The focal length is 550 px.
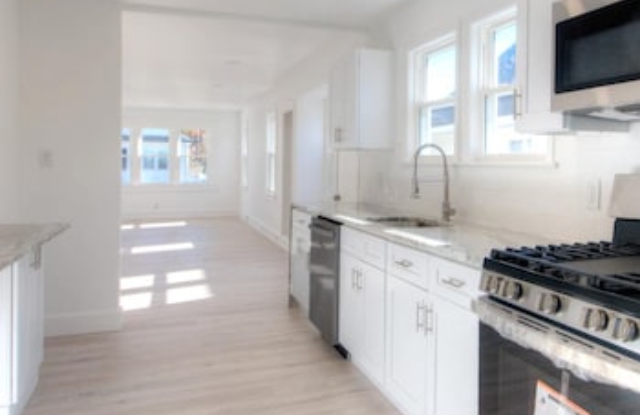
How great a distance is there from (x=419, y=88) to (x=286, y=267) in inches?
135

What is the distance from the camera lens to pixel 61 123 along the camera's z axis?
14.5ft

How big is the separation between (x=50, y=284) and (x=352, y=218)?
2.36 meters

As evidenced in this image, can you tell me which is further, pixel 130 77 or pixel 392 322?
pixel 130 77

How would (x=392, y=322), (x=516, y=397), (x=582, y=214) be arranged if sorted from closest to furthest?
(x=516, y=397), (x=582, y=214), (x=392, y=322)

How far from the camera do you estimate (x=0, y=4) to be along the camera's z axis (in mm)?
3895

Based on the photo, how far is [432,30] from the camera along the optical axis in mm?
3656

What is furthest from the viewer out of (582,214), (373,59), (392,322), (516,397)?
(373,59)

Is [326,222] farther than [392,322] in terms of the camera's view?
Yes

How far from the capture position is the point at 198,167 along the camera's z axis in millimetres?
13226

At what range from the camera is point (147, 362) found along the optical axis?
12.4ft

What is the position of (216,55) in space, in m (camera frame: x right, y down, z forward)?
(-1.15, -1.78, 6.59)

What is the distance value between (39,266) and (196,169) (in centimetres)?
1008

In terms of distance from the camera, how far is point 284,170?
8.63 meters

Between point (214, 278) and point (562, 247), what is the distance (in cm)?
488

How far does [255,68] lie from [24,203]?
3.75 meters

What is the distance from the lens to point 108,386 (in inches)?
134

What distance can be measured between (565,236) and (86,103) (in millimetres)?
3625

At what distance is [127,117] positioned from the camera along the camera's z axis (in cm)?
1265

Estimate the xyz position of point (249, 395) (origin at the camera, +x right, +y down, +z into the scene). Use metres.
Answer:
(-0.36, 1.03, 3.16)

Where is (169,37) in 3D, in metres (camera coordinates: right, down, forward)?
(-1.45, -1.70, 5.69)

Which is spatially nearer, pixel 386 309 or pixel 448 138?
pixel 386 309

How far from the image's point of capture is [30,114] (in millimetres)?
4368
